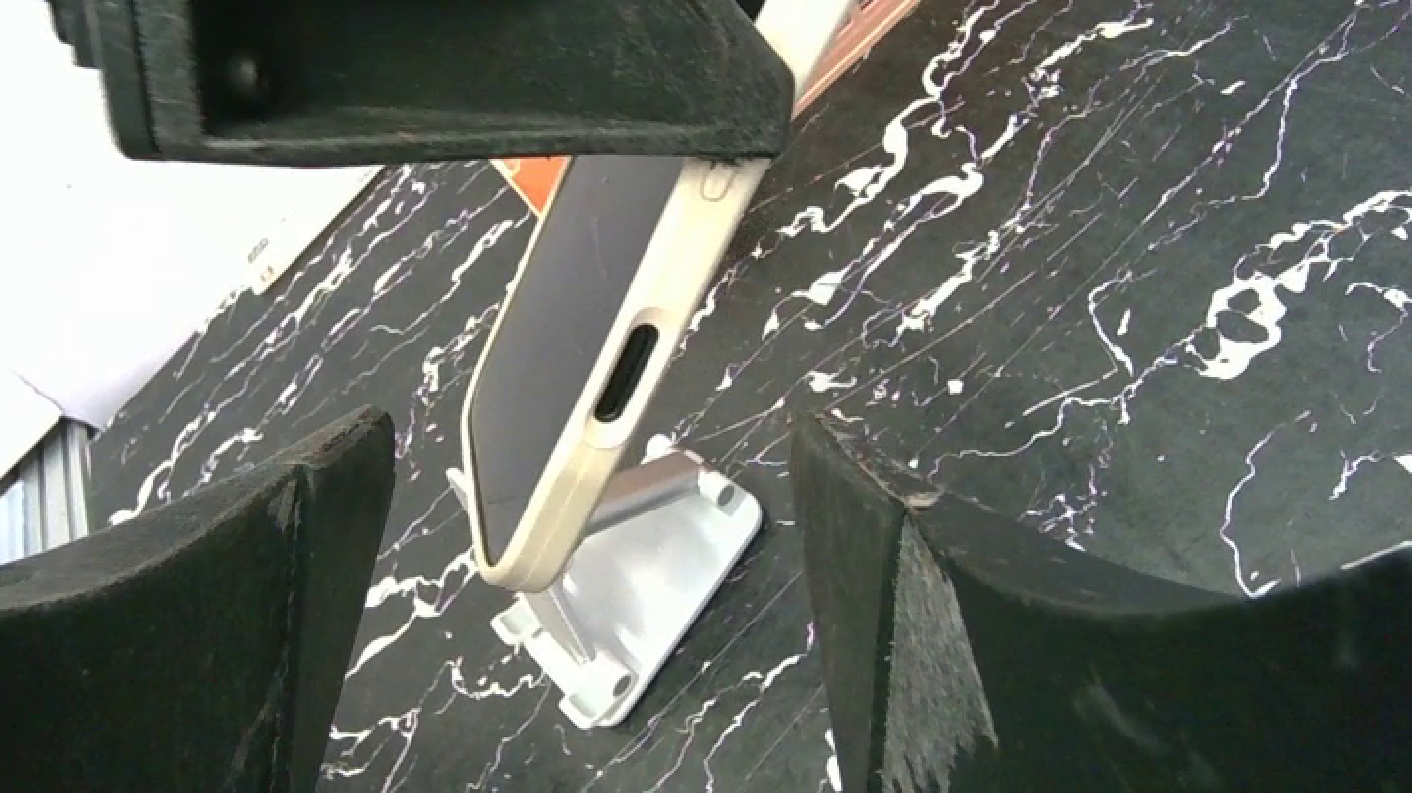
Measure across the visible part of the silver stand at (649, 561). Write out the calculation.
Real size ~ 11.1 cm
Endpoints: (551, 677), (722, 476)
Size in the image = sqrt((722 - 551)**2 + (677 - 476)**2) = 264 px
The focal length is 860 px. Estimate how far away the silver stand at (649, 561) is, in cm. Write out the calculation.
Distance = focal length * real size / size in the image = 860 * 11.1 / 264 = 36.2 cm
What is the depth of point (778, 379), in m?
0.384
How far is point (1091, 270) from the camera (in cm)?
33.6
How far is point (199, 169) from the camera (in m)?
0.673
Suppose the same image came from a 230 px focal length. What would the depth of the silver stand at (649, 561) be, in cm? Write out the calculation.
Distance = focal length * real size / size in the image = 230 * 11.1 / 264 = 9.7 cm
